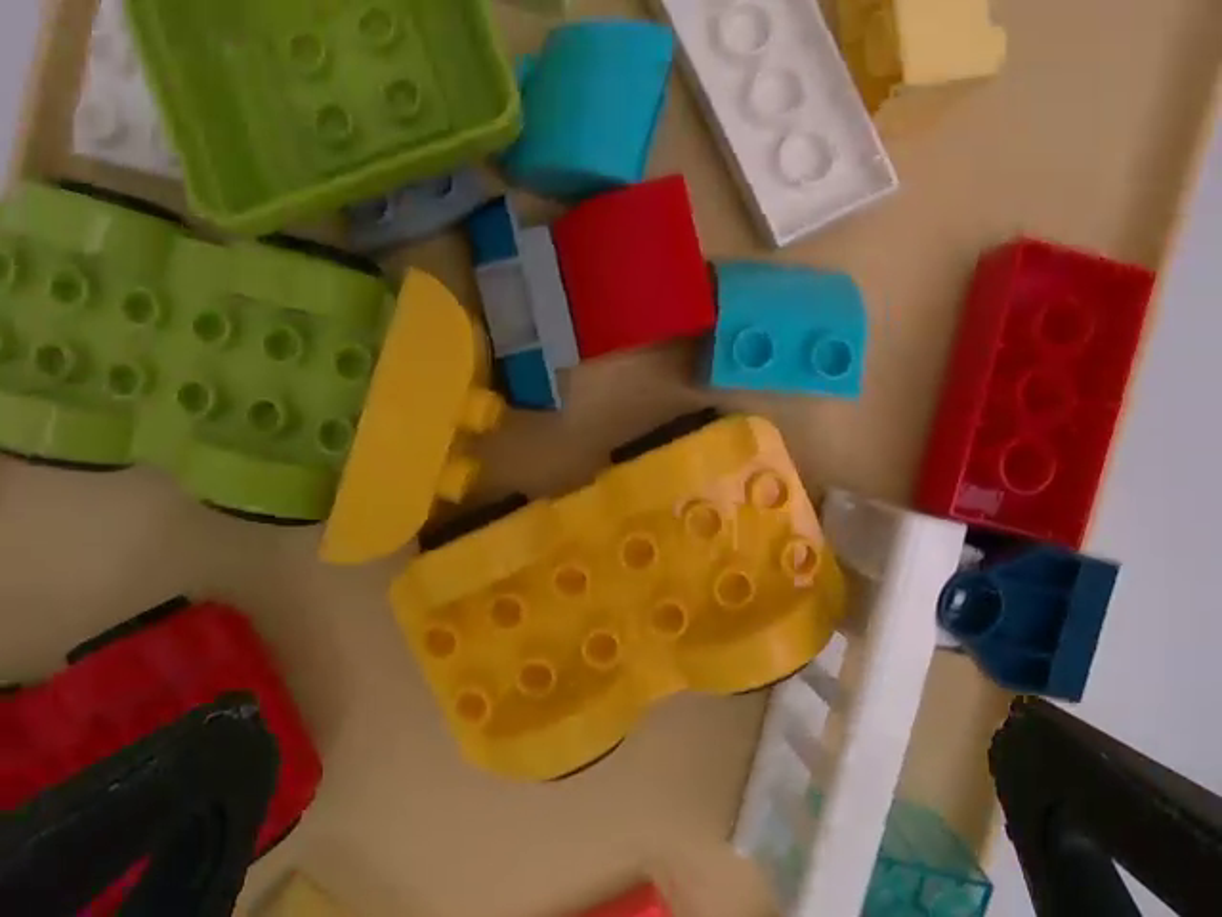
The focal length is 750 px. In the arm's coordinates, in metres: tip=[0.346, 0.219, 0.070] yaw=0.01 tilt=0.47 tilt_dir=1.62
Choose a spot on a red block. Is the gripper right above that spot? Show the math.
Red block: at (1054, 316)
Spot straight below the gripper: (637, 622)
Gap right in the image ≈ 0.095 m
Gap up in the image ≈ 0.067 m
Image right, in the arm's axes = (cos(yaw), sin(yaw)) = (cos(0.01), sin(0.01)) = (1.000, 0.010)
Image up, in the arm's axes = (-sin(yaw), cos(yaw)) = (-0.010, 1.000)
Move = gap right × image right + gap up × image up = 0.095 × (1.000, 0.010) + 0.067 × (-0.010, 1.000) = (0.094, 0.068) m
Target = tip + move = (0.346, 0.219) + (0.094, 0.068) = (0.440, 0.287) m
Length of the move = √(0.094² + 0.068²) = 0.116 m
Lined up (within 0.02 m)? 0.116 ≥ 0.02, so no
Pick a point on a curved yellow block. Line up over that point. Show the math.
Curved yellow block: at (430, 400)
Spot straight below the gripper: (637, 622)
Gap right in the image ≈ -0.043 m
Gap up in the image ≈ 0.048 m
Image right, in the arm's axes = (cos(yaw), sin(yaw)) = (cos(0.01), sin(0.01)) = (1.000, 0.010)
Image up, in the arm's axes = (-sin(yaw), cos(yaw)) = (-0.010, 1.000)
Move = gap right × image right + gap up × image up = -0.043 × (1.000, 0.010) + 0.048 × (-0.010, 1.000) = (-0.043, 0.048) m
Target = tip + move = (0.346, 0.219) + (-0.043, 0.048) = (0.303, 0.267) m
Length of the move = √((-0.043)² + 0.048²) = 0.064 m
Already lined up (within 0.02 m)? 0.064 ≥ 0.02, so no
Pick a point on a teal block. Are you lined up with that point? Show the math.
Teal block: at (791, 323)
Spot straight below the gripper: (637, 622)
Gap right in the image ≈ 0.034 m
Gap up in the image ≈ 0.065 m
Image right, in the arm's axes = (cos(yaw), sin(yaw)) = (cos(0.01), sin(0.01)) = (1.000, 0.010)
Image up, in the arm's axes = (-sin(yaw), cos(yaw)) = (-0.010, 1.000)
Move = gap right × image right + gap up × image up = 0.034 × (1.000, 0.010) + 0.065 × (-0.010, 1.000) = (0.033, 0.065) m
Target = tip + move = (0.346, 0.219) + (0.033, 0.065) = (0.379, 0.284) m
Length of the move = √(0.033² + 0.065²) = 0.073 m
Lined up (within 0.02 m)? 0.073 ≥ 0.02, so no
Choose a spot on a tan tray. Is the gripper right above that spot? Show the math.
Tan tray: at (1066, 151)
Spot straight below the gripper: (637, 622)
Gap right in the image ≈ 0.108 m
Gap up in the image ≈ 0.113 m
Image right, in the arm's axes = (cos(yaw), sin(yaw)) = (cos(0.01), sin(0.01)) = (1.000, 0.010)
Image up, in the arm's axes = (-sin(yaw), cos(yaw)) = (-0.010, 1.000)
Move = gap right × image right + gap up × image up = 0.108 × (1.000, 0.010) + 0.113 × (-0.010, 1.000) = (0.107, 0.114) m
Target = tip + move = (0.346, 0.219) + (0.107, 0.114) = (0.453, 0.333) m
Length of the move = √(0.107² + 0.114²) = 0.156 m
Lined up (within 0.02 m)? 0.156 ≥ 0.02, so no
